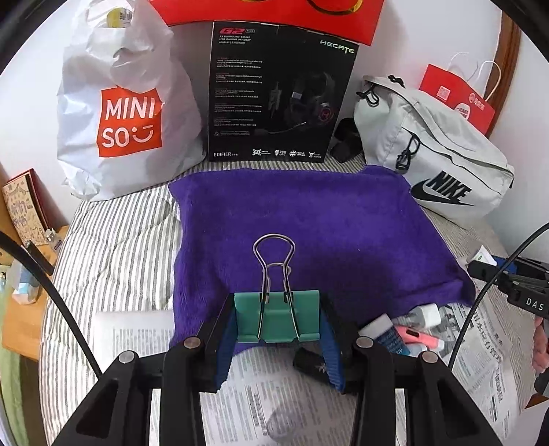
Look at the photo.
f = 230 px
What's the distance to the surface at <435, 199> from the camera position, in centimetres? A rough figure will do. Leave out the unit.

34

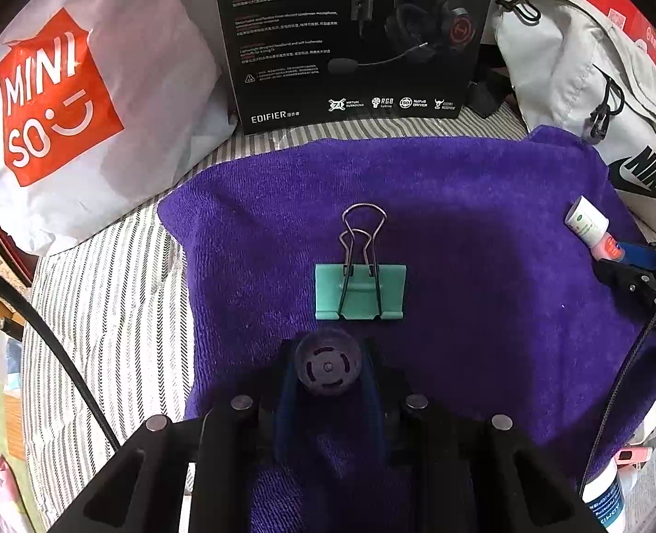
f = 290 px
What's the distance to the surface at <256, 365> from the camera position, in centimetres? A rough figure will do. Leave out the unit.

11

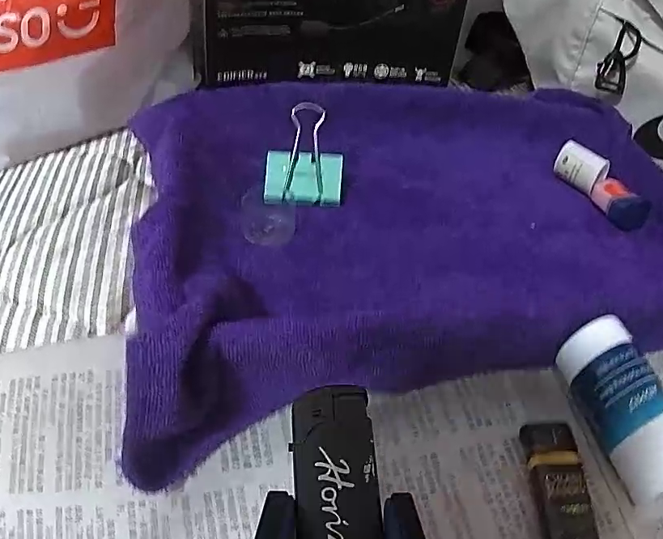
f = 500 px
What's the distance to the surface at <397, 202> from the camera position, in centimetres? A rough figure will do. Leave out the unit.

28

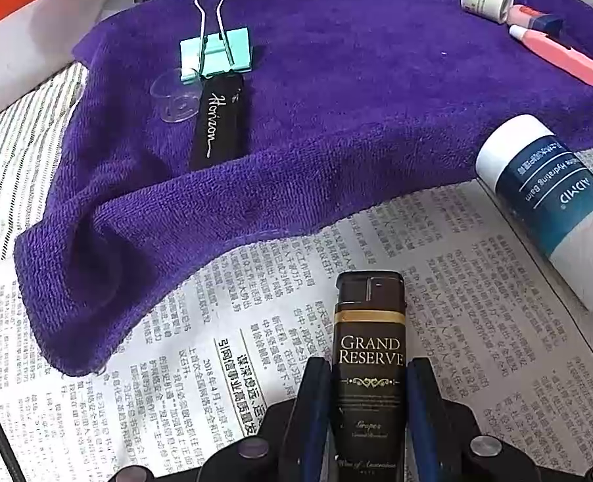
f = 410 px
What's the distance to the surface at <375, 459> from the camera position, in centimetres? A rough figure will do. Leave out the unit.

10

